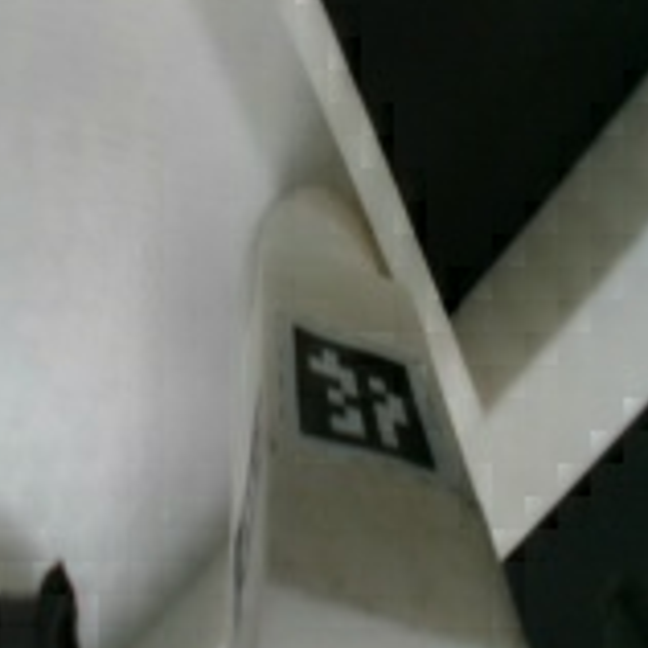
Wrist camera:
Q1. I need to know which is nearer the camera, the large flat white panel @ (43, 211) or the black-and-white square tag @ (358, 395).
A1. the black-and-white square tag

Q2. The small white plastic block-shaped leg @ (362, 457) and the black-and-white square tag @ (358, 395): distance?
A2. around 1.1 cm

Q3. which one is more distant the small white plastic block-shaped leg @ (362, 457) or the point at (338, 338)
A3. the point at (338, 338)

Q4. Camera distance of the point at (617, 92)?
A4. around 15.8 cm

